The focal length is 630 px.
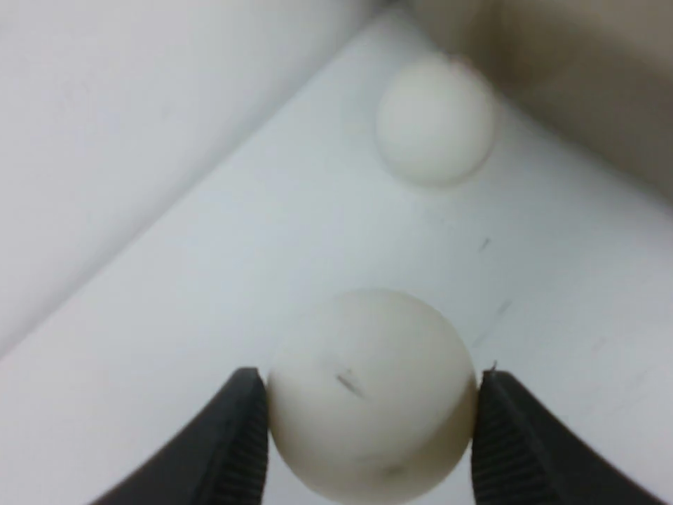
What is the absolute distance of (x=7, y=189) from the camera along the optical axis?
0.606 feet

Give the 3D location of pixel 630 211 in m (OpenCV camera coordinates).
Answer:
(0.100, -0.014, 0.212)

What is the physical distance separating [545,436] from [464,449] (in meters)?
0.02

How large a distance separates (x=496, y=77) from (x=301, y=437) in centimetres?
15.2

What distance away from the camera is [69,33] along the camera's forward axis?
0.17 meters

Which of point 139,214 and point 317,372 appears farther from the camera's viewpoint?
point 139,214

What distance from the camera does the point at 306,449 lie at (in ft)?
0.34

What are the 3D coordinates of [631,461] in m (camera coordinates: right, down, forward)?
(0.086, 0.061, 0.182)

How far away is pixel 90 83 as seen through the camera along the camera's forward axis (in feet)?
0.60

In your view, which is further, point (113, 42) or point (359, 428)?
point (113, 42)

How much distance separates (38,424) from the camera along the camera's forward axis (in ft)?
0.68

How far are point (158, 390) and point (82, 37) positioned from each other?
0.11m

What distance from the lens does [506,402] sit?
3.97 inches

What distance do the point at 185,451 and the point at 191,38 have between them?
149 millimetres

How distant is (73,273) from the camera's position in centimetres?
22.1

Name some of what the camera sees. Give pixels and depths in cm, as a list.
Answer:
- seventh ball (370, 392): 10.4 cm

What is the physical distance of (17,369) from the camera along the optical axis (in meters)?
0.22

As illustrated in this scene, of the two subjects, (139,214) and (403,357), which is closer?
(403,357)
